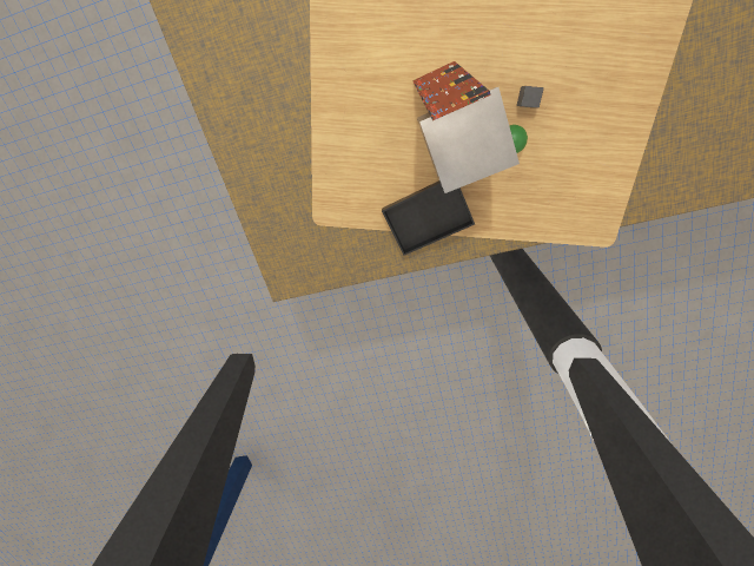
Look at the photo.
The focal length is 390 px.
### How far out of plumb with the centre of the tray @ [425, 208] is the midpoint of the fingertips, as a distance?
Around 9.4 centimeters

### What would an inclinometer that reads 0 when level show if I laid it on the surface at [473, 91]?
Around 75 degrees

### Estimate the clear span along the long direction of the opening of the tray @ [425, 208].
Around 11.5 centimeters

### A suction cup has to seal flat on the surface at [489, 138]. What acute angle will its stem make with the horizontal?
Around 90 degrees

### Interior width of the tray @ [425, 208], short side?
Around 7.5 centimeters

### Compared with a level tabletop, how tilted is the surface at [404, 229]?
Around 0 degrees

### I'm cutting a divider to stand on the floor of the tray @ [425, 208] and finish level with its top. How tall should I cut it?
Around 1.8 centimeters

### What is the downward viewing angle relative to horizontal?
Around 65 degrees

